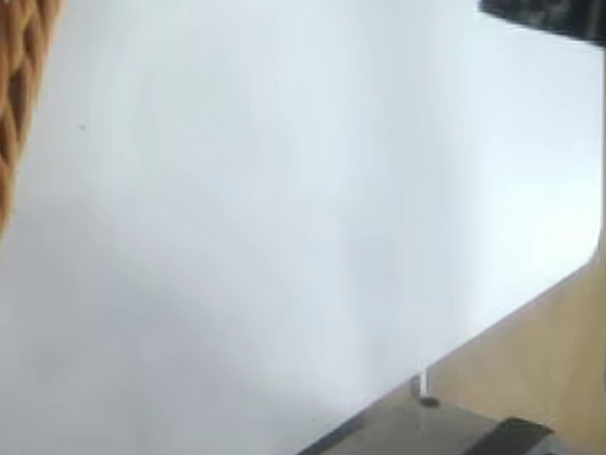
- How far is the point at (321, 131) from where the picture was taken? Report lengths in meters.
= 0.49
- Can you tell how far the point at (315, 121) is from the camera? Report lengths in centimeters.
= 48
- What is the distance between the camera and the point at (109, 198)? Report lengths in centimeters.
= 38
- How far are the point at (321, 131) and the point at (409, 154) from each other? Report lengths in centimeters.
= 9
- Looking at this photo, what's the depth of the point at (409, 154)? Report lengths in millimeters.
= 562
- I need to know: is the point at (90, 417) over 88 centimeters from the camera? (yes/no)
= no
